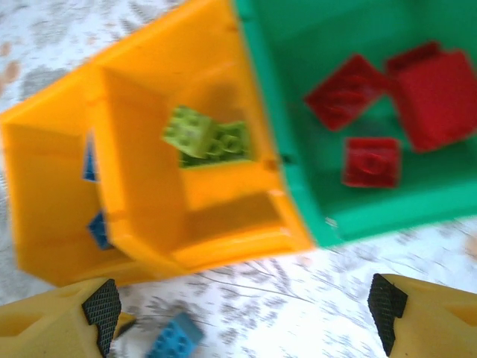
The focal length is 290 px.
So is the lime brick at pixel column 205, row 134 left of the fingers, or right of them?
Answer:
left
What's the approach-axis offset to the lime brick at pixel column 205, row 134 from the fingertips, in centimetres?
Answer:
14.5 centimeters
